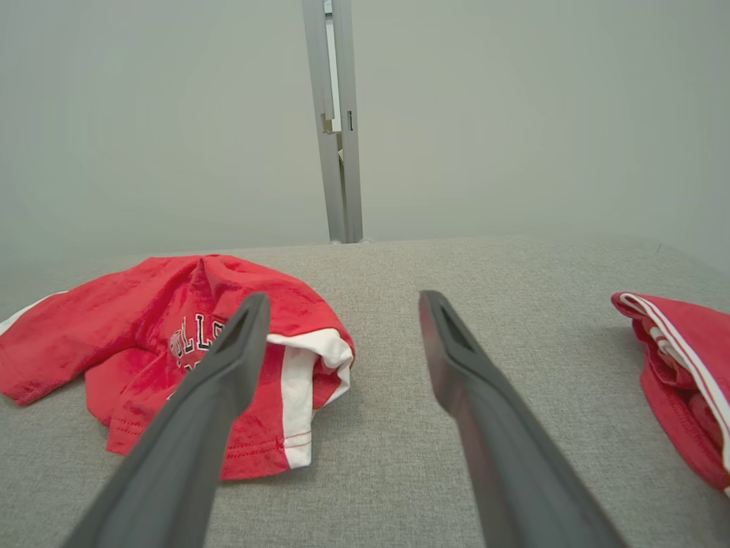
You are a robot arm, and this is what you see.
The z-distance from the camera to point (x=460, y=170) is 0.75 m.
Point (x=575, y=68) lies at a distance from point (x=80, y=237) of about 1.07 m.
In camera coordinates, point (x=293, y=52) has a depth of 0.65 m.
